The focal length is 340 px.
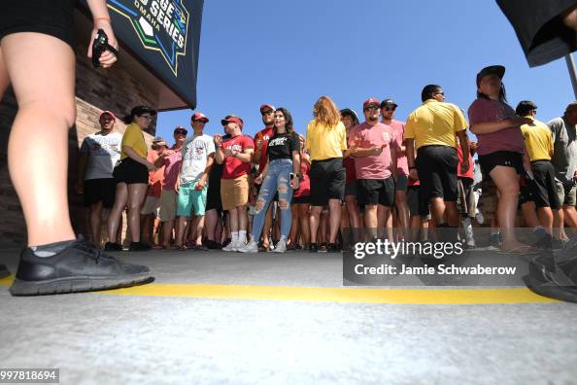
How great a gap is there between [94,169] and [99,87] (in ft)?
9.32

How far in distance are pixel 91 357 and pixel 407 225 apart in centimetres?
448

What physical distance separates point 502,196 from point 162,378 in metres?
3.21

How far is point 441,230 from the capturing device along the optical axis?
3086 millimetres

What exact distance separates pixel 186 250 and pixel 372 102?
322 centimetres

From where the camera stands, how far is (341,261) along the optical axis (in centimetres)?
284

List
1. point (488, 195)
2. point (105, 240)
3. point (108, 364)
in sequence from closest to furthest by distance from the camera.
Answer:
point (108, 364), point (105, 240), point (488, 195)

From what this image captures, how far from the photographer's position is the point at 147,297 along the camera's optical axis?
1111 millimetres

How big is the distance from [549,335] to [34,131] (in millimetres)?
1616

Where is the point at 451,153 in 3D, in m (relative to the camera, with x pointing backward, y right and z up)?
(-3.15, 1.52, 0.37)

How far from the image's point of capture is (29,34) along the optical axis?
50.7 inches

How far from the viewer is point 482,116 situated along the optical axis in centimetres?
307

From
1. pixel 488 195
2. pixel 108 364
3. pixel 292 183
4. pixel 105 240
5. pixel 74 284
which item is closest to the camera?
pixel 108 364

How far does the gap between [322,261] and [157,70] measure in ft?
20.5

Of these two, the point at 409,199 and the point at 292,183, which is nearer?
the point at 292,183

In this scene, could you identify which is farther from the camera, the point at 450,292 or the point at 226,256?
the point at 226,256

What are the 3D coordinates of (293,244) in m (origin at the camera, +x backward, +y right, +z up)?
(-5.28, 0.08, -0.81)

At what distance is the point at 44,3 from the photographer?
52.1 inches

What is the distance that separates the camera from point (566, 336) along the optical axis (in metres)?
0.71

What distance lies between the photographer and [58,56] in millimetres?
1320

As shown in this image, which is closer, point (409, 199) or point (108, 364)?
point (108, 364)

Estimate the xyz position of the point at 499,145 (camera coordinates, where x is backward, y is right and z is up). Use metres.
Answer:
(-2.98, 1.87, 0.42)

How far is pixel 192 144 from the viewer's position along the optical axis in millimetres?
5153
